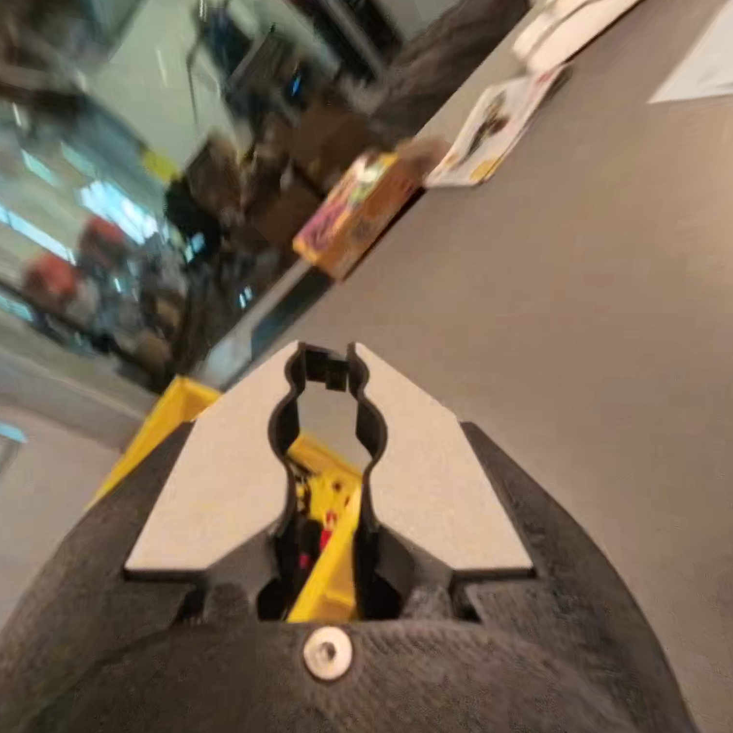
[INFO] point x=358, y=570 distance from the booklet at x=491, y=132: 45.6 centimetres
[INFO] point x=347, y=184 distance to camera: 55.5 centimetres
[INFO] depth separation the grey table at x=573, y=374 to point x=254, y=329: 40.9 centimetres
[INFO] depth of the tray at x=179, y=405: 40.9 centimetres
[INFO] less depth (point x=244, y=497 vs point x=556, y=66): point x=244, y=497
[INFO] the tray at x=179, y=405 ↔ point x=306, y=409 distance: 14.2 centimetres
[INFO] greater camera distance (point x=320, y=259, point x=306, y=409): point x=320, y=259
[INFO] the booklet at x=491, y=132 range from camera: 45.1 centimetres
